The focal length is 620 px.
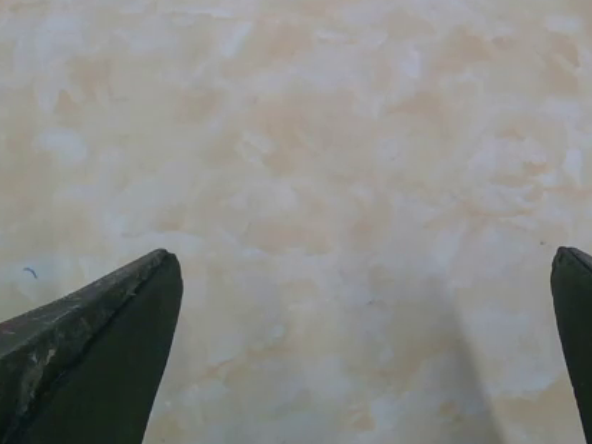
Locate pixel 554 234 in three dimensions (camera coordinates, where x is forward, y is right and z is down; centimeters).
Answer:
(22.2, 9.6, 0.5)

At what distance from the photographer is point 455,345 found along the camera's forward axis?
0.21 m

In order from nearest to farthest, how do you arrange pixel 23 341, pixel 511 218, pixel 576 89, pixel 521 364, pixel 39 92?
pixel 23 341 < pixel 521 364 < pixel 511 218 < pixel 576 89 < pixel 39 92

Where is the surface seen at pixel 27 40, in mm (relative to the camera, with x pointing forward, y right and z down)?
(301, -123, -85)

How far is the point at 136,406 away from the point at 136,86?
0.18m

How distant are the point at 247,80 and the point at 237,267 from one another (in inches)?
3.53

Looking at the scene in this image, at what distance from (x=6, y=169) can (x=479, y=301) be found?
193 mm

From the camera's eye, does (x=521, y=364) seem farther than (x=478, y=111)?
No

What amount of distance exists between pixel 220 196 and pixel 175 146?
0.03 metres

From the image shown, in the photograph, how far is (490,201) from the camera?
9.12 inches

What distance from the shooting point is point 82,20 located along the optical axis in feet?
1.00

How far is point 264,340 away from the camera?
21.7cm

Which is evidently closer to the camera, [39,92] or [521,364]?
[521,364]

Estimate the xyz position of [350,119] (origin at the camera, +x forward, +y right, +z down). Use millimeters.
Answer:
(258, 23, -43)

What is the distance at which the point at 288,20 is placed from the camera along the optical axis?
11.45 inches

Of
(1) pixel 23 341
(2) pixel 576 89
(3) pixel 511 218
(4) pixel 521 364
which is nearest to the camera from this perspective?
(1) pixel 23 341

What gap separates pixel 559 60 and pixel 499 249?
10.2 cm

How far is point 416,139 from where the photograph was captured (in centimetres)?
25.0

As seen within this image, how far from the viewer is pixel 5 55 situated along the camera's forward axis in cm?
29.8

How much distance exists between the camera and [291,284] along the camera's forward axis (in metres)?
0.23

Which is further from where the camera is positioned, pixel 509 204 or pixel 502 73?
pixel 502 73

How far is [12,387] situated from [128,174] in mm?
177

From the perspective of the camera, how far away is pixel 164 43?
292 mm
